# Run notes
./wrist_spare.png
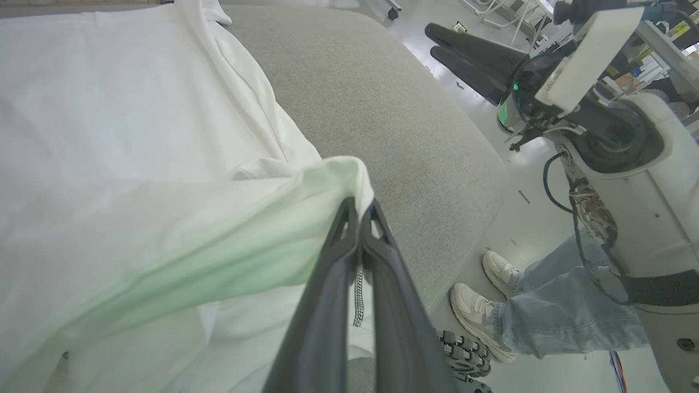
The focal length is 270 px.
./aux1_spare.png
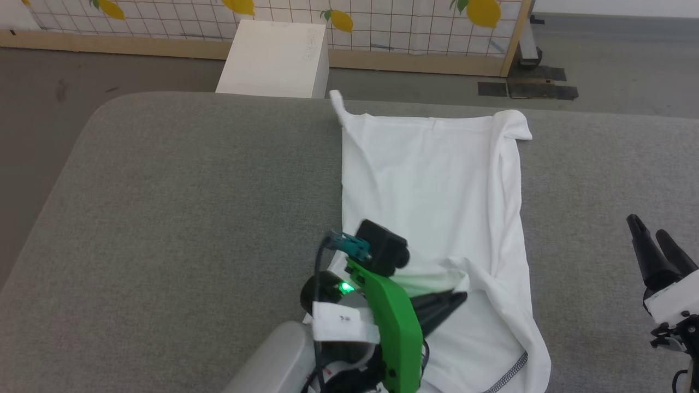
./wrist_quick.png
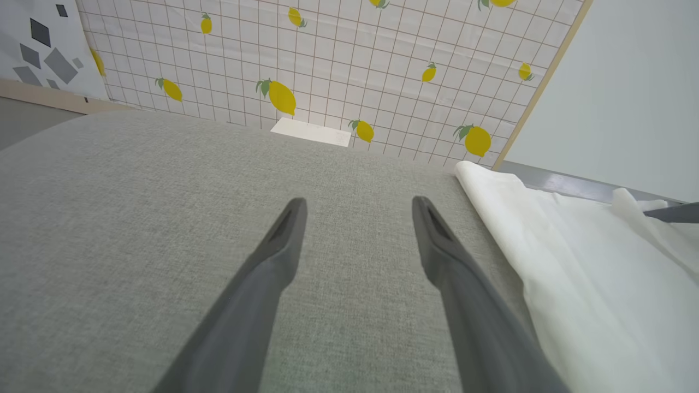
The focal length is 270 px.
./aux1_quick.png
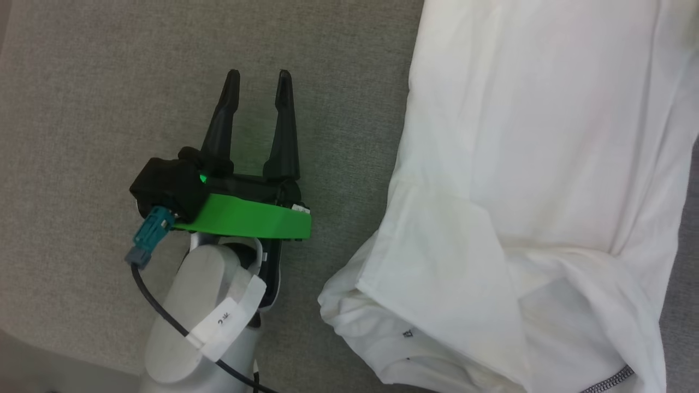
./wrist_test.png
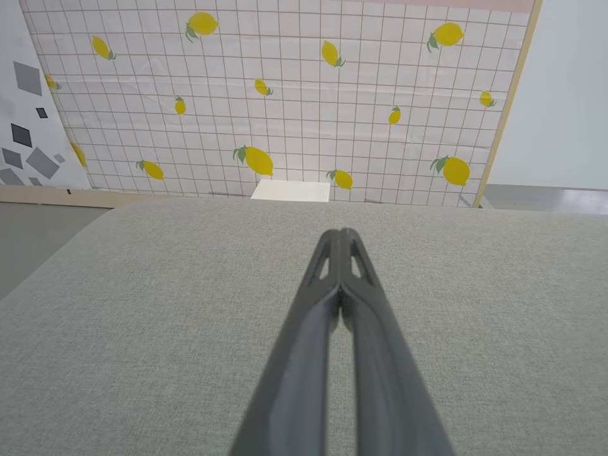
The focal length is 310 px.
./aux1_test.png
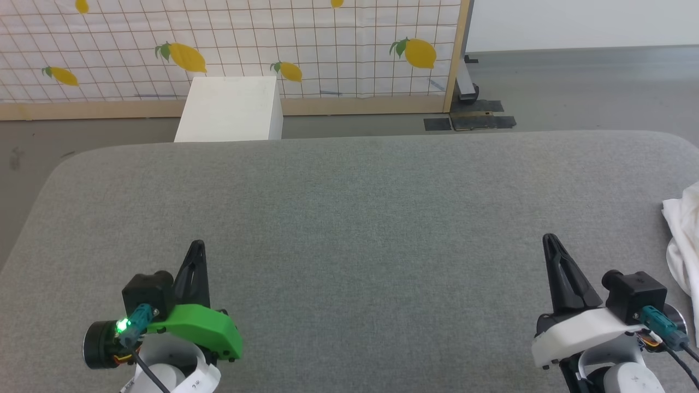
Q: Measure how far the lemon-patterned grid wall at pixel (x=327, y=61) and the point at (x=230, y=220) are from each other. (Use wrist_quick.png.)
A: Roughly 61.3 cm.
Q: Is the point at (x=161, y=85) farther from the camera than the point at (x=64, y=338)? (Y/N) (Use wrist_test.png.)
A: Y.
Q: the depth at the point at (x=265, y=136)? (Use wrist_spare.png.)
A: I'd estimate 28.2 cm.
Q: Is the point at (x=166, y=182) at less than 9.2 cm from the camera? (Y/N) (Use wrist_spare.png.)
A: N.
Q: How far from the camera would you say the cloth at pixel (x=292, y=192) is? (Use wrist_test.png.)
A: 89.2 cm.
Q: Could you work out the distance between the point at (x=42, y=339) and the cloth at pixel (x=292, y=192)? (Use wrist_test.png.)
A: It's about 67.9 cm.
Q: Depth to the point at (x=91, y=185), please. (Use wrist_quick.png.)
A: I'd say 19.2 cm.
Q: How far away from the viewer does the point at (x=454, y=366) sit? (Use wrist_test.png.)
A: The point at (x=454, y=366) sits about 22.4 cm away.
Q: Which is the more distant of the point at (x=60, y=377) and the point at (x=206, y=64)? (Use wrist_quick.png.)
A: My answer is the point at (x=206, y=64).
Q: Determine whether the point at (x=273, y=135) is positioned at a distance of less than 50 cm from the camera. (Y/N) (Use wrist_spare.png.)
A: Y.
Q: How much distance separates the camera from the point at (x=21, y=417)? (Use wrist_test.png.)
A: I'd estimate 21.5 cm.
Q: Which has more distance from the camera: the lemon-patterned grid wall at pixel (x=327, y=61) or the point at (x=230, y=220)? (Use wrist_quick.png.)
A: The lemon-patterned grid wall at pixel (x=327, y=61) is more distant.
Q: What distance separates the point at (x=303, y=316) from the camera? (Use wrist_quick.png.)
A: Its depth is about 13.9 cm.
